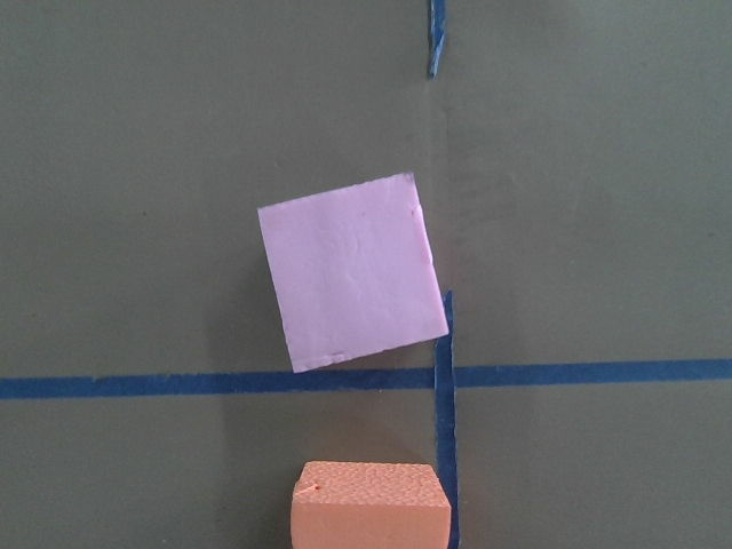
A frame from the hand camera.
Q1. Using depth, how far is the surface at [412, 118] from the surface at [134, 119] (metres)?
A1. 0.136

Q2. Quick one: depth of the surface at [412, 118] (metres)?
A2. 0.263

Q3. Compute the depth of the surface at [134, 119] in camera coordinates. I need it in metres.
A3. 0.260

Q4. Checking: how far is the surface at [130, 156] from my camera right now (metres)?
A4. 0.259

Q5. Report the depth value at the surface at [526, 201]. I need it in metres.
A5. 0.261

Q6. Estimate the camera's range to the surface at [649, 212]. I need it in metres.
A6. 0.261

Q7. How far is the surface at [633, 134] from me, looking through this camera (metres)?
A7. 0.264

